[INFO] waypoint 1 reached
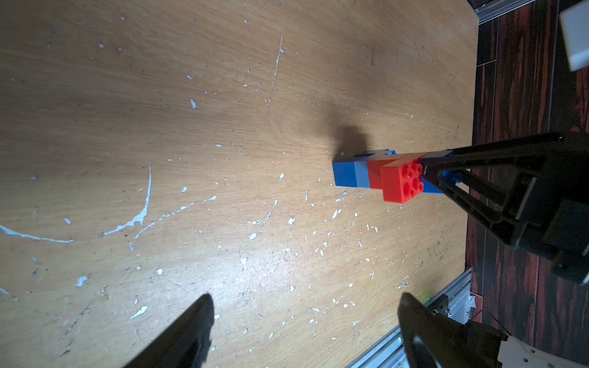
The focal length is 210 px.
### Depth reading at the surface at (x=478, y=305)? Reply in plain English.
Roughly 0.685 m from the viewpoint.

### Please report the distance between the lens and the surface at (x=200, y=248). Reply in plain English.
Somewhere near 0.195 m.

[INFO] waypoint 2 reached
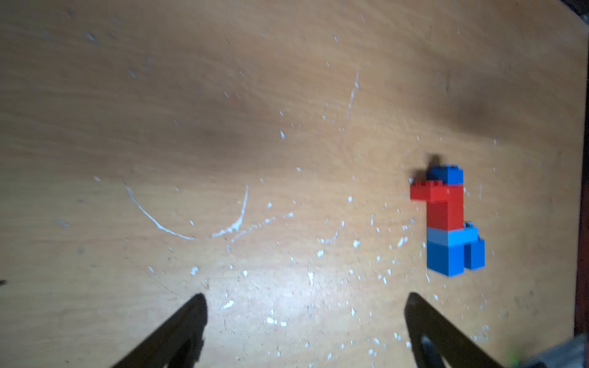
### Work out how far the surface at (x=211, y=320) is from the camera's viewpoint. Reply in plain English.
Its depth is about 0.199 m.

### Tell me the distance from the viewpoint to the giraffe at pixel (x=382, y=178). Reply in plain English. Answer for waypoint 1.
Estimated at 0.206 m.

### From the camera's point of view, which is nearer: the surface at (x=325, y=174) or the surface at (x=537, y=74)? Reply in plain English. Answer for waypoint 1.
It's the surface at (x=325, y=174).

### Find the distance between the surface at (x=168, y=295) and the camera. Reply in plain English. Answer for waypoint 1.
It's 0.182 m away.

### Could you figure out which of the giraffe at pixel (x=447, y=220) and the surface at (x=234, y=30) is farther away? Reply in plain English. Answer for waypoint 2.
Farther: the giraffe at pixel (x=447, y=220)

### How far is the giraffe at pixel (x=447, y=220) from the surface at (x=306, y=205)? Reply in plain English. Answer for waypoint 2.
It's about 0.196 m.

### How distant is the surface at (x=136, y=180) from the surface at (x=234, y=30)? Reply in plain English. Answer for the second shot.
About 0.160 m apart.

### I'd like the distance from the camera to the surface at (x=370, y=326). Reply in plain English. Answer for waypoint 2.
Close to 0.272 m.

